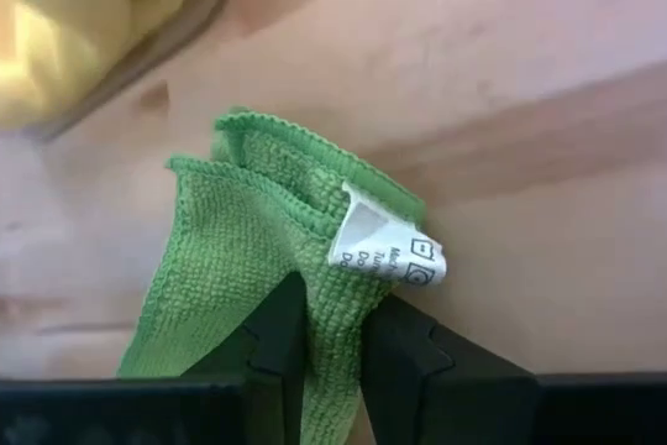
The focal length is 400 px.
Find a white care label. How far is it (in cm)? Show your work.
Pixel: (382, 247)
Edges: (341, 224), (441, 250)
Apparent span = sqrt((441 - 341)**2 + (250 - 224)**2) = 103 px
Real span ~ 2.2 cm
Distance = focal length * real span / apparent span = 400 * 2.2 / 103 = 8.5 cm
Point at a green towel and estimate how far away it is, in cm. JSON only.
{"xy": [262, 202], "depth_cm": 10.9}
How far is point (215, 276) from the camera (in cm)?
12.2
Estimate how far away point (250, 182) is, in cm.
11.0
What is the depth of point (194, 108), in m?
0.14
